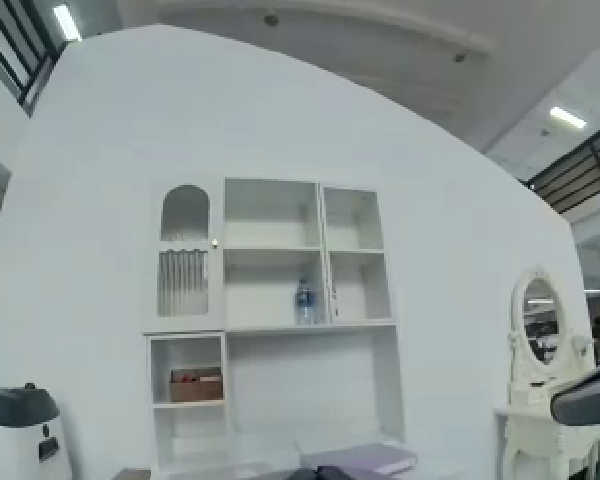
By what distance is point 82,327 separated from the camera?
1135mm

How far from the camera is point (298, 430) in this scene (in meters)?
1.074

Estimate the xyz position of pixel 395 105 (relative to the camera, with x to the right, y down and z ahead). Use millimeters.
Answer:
(643, -967, 2038)

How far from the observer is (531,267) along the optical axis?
1716mm

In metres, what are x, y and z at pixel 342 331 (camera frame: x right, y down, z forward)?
(0.185, 0.388, 1.209)

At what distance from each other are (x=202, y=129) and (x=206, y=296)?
3.452 ft

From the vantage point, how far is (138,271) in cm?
127.3

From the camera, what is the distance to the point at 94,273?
1244 mm

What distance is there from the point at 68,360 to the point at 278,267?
1.068m

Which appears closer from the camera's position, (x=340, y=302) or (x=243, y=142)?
(x=340, y=302)

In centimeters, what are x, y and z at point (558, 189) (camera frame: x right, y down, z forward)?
(375.3, -100.9, 360.7)

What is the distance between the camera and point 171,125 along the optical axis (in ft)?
5.335

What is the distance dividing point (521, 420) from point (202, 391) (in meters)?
1.580

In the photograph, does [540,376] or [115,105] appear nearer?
[540,376]

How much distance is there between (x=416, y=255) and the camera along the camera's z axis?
153.4 cm

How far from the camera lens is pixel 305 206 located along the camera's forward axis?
4.710 feet

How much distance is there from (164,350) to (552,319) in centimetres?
238.8

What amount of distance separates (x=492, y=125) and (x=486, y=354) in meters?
3.894

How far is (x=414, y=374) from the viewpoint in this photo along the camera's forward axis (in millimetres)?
1263

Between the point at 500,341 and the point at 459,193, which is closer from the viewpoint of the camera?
the point at 500,341

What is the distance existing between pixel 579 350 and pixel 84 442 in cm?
303.7
